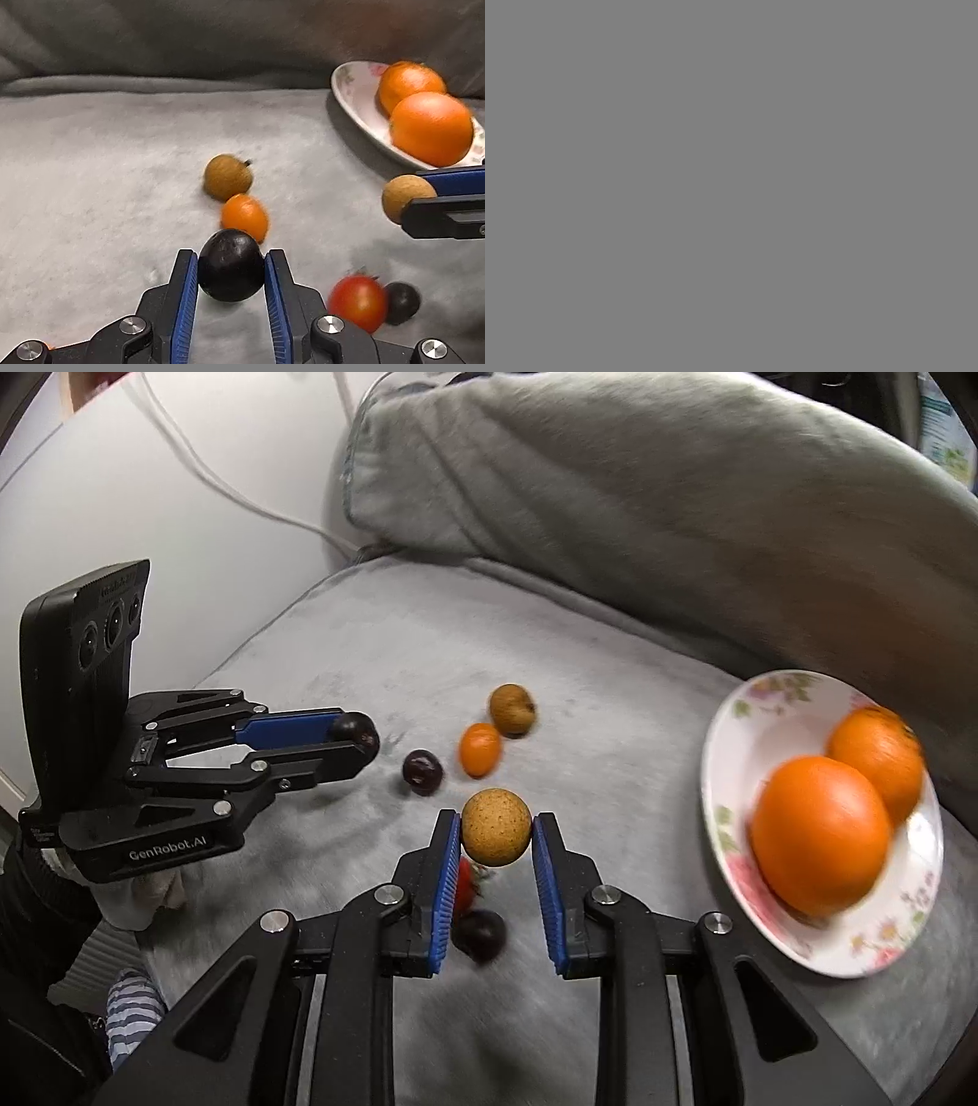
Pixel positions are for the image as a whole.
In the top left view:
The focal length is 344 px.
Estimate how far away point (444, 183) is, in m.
0.148
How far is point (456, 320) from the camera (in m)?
0.163
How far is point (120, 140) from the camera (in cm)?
23.3
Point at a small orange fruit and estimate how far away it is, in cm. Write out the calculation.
Pixel: (245, 217)
Opposite edges: (222, 206), (269, 226)
Size in the image = sqrt((269 - 222)^2 + (226 - 206)^2) = 51 px
Physical size: about 2.8 cm
Distance from the camera = focal length * physical size / size in the image = 344 * 2.8 / 51 = 18.9 cm
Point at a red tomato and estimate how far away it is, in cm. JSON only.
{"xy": [359, 302], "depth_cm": 14.7}
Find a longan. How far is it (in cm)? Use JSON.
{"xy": [403, 195], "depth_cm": 14.2}
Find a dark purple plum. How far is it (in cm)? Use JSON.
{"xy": [231, 275], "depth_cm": 11.2}
